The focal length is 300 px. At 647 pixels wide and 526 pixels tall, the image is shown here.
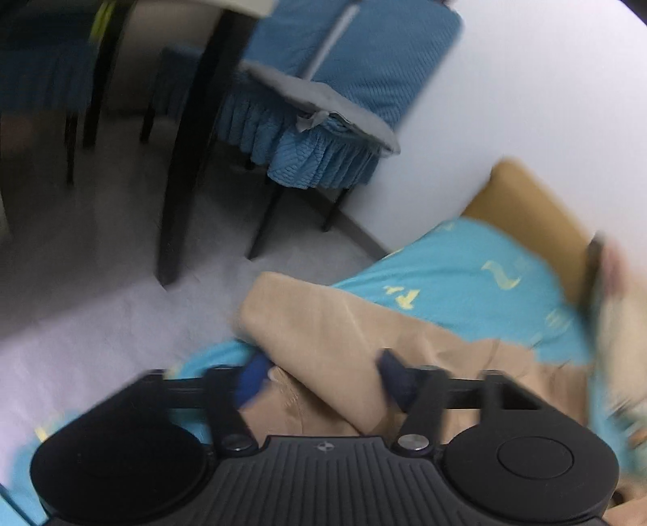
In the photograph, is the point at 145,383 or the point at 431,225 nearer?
the point at 145,383

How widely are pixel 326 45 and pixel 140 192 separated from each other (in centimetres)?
79.2

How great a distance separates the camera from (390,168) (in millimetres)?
905

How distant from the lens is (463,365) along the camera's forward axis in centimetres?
16.7

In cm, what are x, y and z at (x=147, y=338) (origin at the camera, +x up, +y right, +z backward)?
(-10.9, -33.7, -49.1)

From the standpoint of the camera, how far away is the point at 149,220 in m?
0.695

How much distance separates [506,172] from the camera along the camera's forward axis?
617mm

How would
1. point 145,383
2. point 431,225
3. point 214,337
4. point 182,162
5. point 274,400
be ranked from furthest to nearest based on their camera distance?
point 431,225
point 214,337
point 182,162
point 274,400
point 145,383

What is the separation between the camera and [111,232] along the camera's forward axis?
1.973 ft

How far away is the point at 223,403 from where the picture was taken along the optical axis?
7.7 cm

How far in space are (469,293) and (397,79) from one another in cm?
76.3

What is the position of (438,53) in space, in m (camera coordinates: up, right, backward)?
(0.684, 0.338, -0.662)

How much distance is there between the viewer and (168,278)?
0.580 m

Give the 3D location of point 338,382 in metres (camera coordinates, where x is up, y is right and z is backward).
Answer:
(-0.046, 0.005, -0.131)

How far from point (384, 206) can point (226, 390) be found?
942 millimetres

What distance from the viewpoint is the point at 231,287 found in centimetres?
68.0

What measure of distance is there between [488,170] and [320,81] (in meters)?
0.614

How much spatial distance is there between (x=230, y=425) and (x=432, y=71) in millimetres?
997

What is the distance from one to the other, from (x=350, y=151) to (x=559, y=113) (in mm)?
624

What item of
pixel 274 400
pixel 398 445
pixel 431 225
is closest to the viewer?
pixel 398 445

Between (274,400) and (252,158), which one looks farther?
(252,158)

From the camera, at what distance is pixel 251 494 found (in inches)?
1.72

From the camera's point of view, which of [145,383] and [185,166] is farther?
[185,166]
